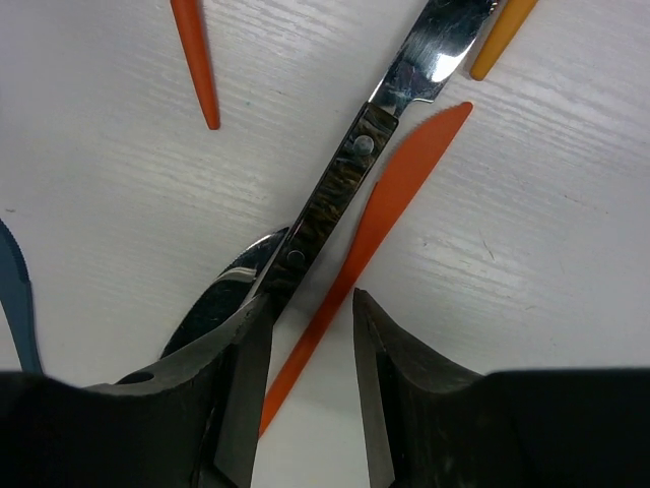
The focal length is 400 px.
- Is the point at x=420, y=32 further away from the camera than the point at x=141, y=305? Yes or no?
- no
- Tell me whether the point at x=445, y=362 is closer to the camera than the point at x=366, y=234. Yes or no?
- yes
- 8.3 centimetres: is the point at x=451, y=345 farther than that from the camera? Yes or no?
- yes
- So how far is the point at x=141, y=305 from the point at x=451, y=345?
- 12.9 centimetres
- What depth does the camera see the point at x=40, y=261 at?
- 16.1 centimetres
- Report the depth value at the point at x=187, y=414.
- 6.0 centimetres
- In the actual world, the point at x=366, y=234 is how far from the point at x=420, y=32?
- 6.7 centimetres
